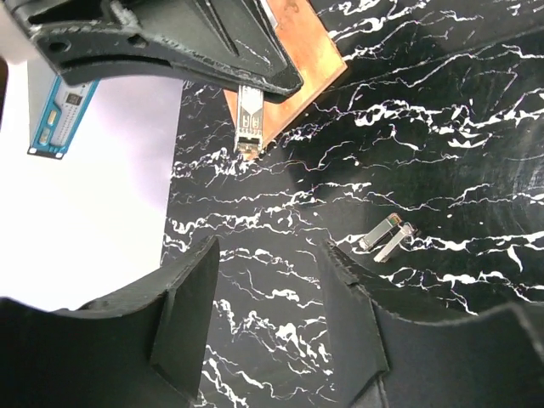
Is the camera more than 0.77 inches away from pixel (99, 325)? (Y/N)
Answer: Y
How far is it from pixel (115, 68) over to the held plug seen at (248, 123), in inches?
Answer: 3 inches
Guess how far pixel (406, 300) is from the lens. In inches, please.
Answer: 3 inches
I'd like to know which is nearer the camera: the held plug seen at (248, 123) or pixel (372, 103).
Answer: the held plug seen at (248, 123)
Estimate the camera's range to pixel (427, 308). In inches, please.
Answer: 3 inches
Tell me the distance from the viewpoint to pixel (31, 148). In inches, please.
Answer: 17 inches
